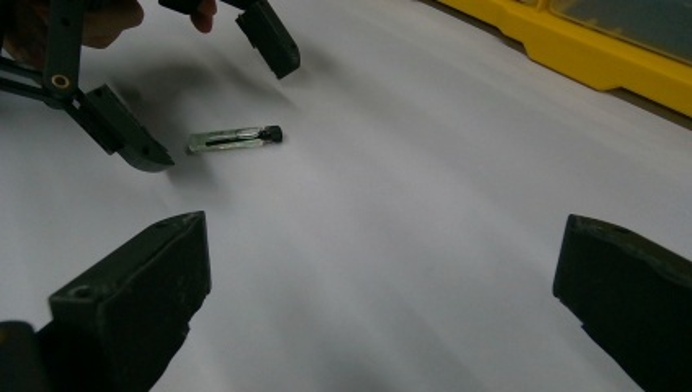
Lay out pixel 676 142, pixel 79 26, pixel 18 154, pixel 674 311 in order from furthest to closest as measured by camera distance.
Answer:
pixel 18 154 → pixel 676 142 → pixel 79 26 → pixel 674 311

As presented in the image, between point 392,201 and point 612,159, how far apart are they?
0.12 metres

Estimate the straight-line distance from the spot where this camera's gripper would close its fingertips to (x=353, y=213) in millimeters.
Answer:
60

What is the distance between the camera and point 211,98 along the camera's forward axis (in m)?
0.23

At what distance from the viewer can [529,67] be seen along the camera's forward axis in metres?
0.24

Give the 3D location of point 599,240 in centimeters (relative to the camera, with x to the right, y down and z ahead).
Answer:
(5.8, 1.0, 8.0)

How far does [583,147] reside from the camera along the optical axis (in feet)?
0.63

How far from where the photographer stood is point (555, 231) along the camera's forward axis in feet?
0.53

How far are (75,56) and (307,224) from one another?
0.384 ft

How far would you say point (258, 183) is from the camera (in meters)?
0.19

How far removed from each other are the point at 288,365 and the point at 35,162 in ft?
0.64

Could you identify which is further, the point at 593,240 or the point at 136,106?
the point at 136,106

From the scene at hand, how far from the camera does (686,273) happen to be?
0.07 metres

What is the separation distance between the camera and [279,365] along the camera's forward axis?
0.13 metres

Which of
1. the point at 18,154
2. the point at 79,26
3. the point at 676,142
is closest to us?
the point at 79,26

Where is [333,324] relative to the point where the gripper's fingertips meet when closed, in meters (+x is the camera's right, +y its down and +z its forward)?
(-0.013, 0.044, 0.028)

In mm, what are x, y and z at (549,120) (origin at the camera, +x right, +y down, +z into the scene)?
(119, -44, 206)

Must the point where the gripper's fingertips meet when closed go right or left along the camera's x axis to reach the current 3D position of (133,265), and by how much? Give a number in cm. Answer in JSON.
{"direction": "left", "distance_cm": 4.2}

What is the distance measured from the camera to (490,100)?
21.8cm

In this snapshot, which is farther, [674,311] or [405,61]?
[405,61]

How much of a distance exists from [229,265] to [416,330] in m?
0.09

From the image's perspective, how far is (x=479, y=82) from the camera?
23.0 cm

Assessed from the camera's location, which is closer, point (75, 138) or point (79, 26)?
point (79, 26)

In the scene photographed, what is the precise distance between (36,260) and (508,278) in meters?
0.21

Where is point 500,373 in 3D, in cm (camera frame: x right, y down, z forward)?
(5.6, 6.4, 12.7)

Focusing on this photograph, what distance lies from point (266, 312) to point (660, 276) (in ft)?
0.41

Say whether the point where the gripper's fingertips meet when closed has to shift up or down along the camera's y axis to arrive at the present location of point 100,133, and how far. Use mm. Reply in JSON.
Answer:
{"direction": "up", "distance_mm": 33}
